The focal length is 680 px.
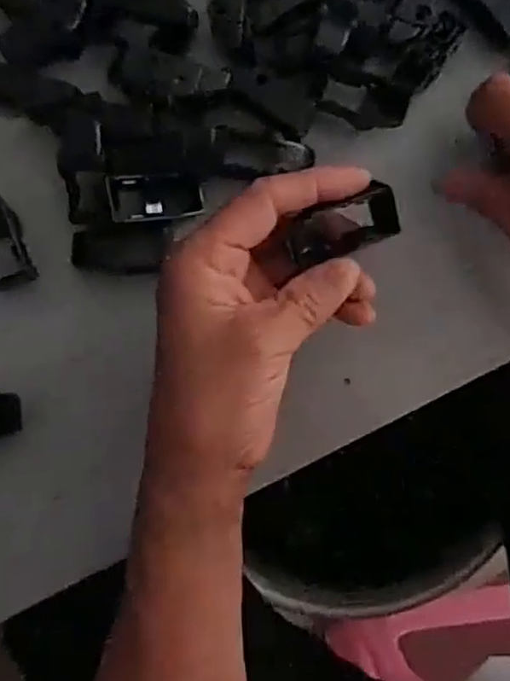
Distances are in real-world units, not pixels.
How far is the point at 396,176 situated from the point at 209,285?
13.2cm

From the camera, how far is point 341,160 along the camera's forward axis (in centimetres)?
33.0

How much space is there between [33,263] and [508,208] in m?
0.221

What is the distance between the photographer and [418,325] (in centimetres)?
33.3

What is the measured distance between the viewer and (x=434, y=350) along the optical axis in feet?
1.085

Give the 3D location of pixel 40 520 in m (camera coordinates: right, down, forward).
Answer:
(-0.103, 0.086, 0.340)

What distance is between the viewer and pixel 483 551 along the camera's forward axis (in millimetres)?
522

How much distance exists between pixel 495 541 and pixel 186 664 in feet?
1.040

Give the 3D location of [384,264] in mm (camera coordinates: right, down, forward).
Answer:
(65, -39, 334)

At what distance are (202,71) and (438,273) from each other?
0.152m

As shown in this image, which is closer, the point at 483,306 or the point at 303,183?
the point at 303,183

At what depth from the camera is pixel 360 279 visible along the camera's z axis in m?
0.271

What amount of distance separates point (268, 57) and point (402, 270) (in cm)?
12.3

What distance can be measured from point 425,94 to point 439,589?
14.69 inches

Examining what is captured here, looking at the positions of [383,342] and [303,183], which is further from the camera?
[383,342]

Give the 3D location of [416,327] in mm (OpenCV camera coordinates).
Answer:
(80, -7, 333)

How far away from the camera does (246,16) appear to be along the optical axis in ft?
1.036

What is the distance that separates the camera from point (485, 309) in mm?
329

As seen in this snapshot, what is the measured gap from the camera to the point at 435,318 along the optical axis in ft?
1.092

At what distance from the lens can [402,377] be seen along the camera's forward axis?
1.085ft

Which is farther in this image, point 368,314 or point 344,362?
point 344,362

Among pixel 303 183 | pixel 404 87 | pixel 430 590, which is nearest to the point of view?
pixel 303 183

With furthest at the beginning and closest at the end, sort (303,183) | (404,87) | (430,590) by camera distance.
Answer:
1. (430,590)
2. (404,87)
3. (303,183)
